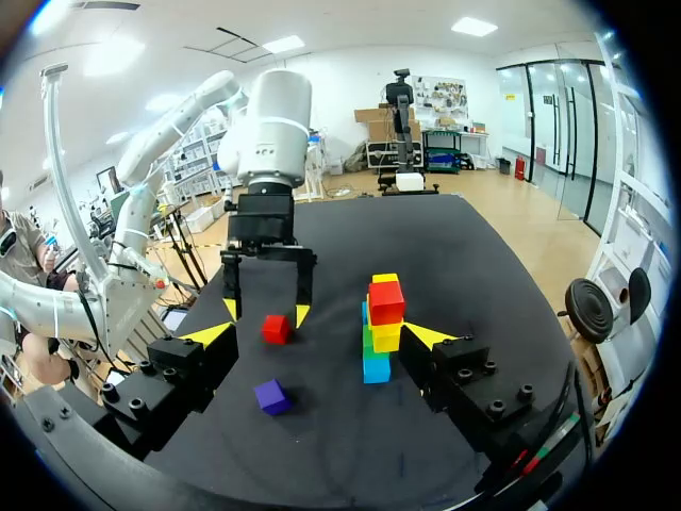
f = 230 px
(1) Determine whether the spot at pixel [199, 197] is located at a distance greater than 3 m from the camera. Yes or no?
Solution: yes
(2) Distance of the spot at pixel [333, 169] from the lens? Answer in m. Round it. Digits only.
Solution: 4.1
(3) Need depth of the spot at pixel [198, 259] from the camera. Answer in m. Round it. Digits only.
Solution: 2.2
